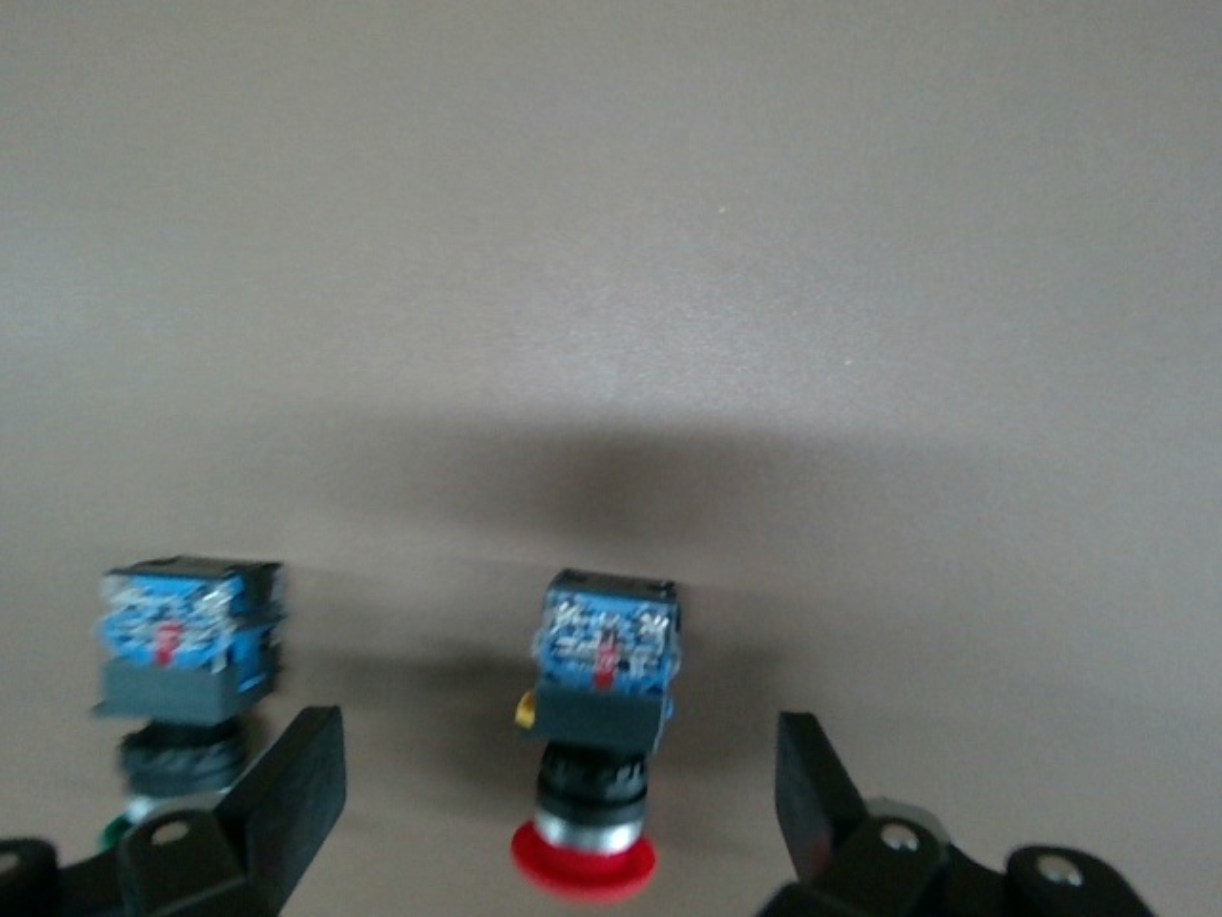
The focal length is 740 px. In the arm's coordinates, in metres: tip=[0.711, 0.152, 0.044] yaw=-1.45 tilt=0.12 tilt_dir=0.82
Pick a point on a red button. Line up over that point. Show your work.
Red button: at (600, 719)
Spot straight below the gripper: (578, 697)
Gap right in the image: about 0.005 m
Gap up in the image: about -0.006 m
Image right, in the arm's axes = (cos(yaw), sin(yaw)) = (cos(-1.45), sin(-1.45)) = (0.121, -0.993)
Image up, in the arm's axes = (-sin(yaw), cos(yaw)) = (0.993, 0.121)
Move = gap right * image right + gap up * image up = 0.005 * (0.121, -0.993) + (-0.006) * (0.993, 0.121) = (-0.005, -0.006) m
Target = tip + move = (0.711, 0.152) + (-0.005, -0.006) = (0.706, 0.146) m
Length of the move = sqrt((-0.005)^2 + (-0.006)^2) = 0.008 m
Lined up before the move (within 0.02 m)? 0.008 < 0.02, so yes
